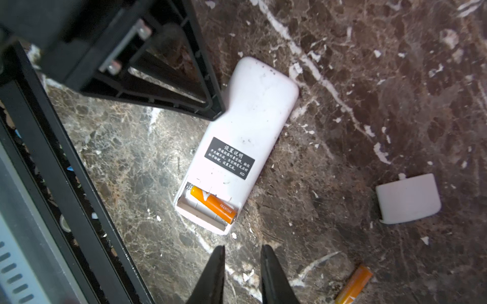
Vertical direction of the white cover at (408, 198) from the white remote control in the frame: down
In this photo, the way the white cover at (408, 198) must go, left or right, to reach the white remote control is left.
